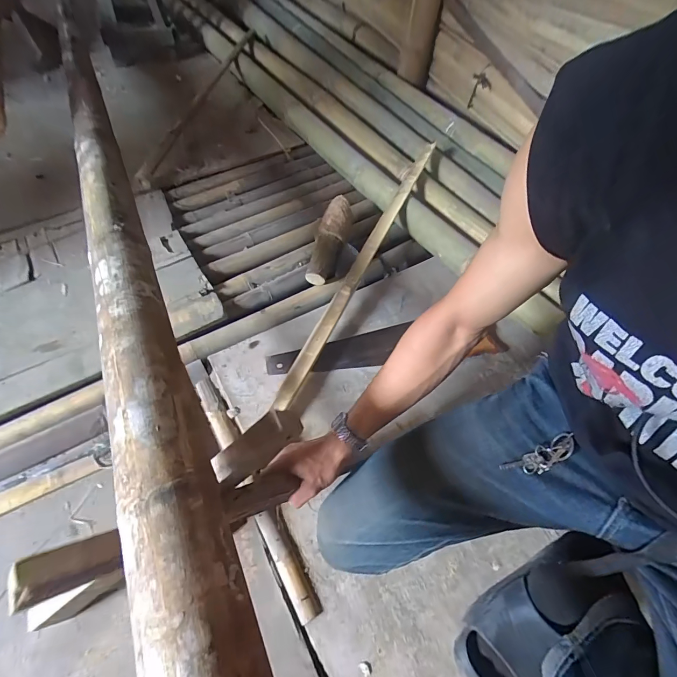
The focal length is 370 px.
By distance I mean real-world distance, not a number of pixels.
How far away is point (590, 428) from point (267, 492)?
0.405 meters

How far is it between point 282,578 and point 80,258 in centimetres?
89.2

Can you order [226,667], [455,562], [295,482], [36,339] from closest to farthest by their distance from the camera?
[226,667], [295,482], [455,562], [36,339]

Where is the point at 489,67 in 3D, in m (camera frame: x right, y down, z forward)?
(0.503, -0.900, 1.213)

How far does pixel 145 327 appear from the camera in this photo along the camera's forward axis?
43.6 cm

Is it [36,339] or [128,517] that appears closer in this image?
[128,517]

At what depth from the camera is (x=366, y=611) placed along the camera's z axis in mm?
580

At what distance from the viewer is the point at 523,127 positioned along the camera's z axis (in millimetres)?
1242

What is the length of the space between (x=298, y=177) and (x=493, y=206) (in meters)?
0.609

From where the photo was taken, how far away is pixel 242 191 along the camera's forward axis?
1.146 m

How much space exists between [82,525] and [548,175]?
2.693ft

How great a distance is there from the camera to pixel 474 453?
1.575 ft

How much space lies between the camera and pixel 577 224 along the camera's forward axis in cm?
24.9

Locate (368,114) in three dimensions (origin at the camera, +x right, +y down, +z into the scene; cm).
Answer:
(9.8, -72.5, 118.2)

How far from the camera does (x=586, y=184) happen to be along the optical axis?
235 mm

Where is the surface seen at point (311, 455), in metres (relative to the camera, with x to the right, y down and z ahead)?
(-0.040, 0.173, 0.543)

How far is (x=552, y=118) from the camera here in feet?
0.824

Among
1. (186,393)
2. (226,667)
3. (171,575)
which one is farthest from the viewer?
(186,393)

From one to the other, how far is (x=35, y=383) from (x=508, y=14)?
159.5 centimetres

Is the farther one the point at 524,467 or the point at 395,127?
the point at 395,127

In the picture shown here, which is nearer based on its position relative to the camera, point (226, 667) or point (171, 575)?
point (226, 667)

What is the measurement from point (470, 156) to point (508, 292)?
0.962 metres

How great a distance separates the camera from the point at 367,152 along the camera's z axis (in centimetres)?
110.7
